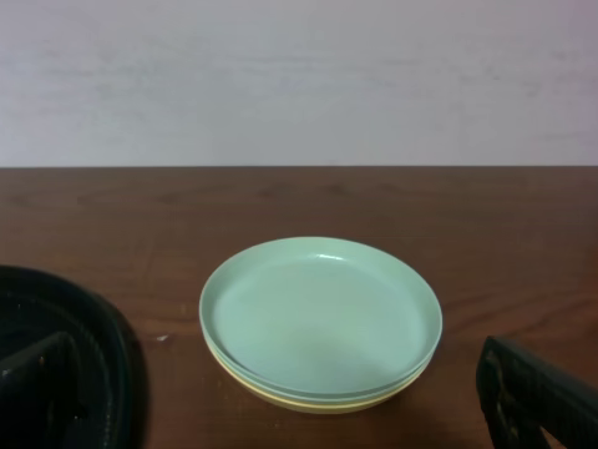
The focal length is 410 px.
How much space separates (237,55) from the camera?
21.26 inches

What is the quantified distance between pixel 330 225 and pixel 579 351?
0.257 meters

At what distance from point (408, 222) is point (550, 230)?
0.534 feet

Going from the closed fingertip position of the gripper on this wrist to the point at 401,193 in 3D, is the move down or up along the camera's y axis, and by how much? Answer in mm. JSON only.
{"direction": "up", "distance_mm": 76}

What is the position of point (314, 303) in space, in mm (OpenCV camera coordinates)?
(13, 69, 355)

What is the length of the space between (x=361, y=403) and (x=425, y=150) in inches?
18.17

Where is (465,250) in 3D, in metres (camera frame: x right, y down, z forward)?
(0.178, 0.028, 0.446)

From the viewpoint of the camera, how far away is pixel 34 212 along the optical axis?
481 mm

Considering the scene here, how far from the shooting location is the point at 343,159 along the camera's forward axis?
628mm

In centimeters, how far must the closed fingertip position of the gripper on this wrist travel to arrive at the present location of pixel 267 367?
21.4

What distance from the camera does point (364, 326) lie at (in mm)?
334

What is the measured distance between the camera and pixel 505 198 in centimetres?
55.5

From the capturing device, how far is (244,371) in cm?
26.7

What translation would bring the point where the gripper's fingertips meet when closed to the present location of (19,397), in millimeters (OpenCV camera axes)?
(-45, -2, -23)

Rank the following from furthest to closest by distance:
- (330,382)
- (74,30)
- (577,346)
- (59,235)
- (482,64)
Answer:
(482,64), (74,30), (59,235), (577,346), (330,382)

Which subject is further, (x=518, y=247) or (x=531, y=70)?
(x=531, y=70)

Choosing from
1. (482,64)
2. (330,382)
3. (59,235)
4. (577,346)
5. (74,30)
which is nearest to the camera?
(330,382)

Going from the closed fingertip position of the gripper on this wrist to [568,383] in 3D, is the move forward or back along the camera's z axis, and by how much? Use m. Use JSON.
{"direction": "back", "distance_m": 0.022}

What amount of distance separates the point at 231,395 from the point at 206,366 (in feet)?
0.106

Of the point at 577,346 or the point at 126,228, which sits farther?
the point at 126,228

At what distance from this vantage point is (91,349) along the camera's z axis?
0.297 metres

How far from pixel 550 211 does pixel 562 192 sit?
0.252 feet

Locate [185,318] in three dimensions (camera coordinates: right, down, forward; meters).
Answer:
(-0.097, 0.080, 0.337)

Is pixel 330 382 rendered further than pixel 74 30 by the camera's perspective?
No

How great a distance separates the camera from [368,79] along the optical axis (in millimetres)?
570

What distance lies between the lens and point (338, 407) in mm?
255

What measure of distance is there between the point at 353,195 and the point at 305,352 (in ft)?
0.939
